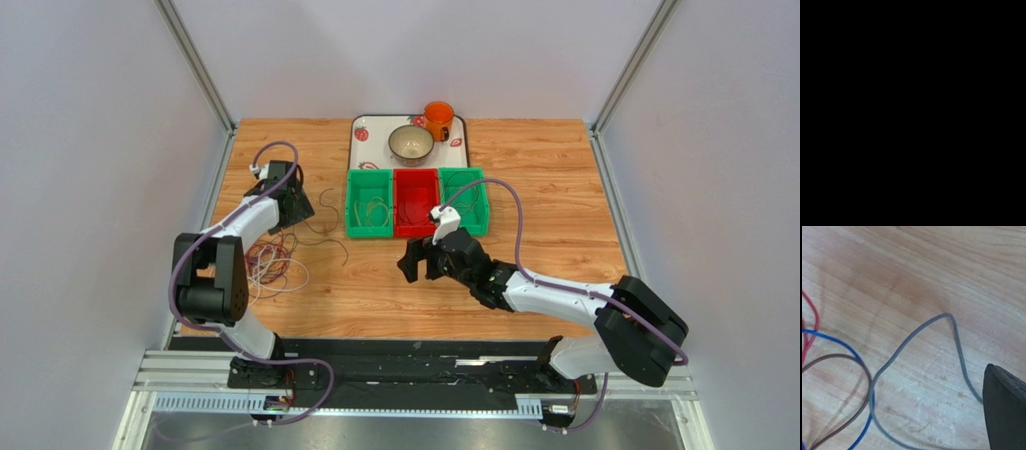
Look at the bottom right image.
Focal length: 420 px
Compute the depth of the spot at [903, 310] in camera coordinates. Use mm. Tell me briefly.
Maybe 213 millimeters.
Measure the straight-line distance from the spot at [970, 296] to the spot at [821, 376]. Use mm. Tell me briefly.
That's roughly 87 millimeters.
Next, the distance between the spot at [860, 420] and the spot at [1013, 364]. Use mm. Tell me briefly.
Best guess: 86 millimeters.
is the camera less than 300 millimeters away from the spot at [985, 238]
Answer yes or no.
yes
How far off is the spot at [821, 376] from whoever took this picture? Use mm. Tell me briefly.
About 217 millimeters.
